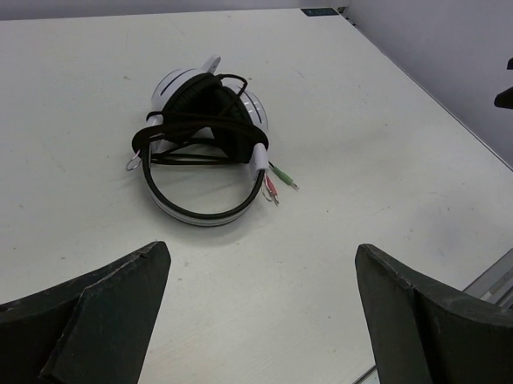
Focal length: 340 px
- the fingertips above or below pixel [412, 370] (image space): above
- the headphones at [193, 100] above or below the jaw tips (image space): above
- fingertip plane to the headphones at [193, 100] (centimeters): 28
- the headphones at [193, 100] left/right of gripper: left
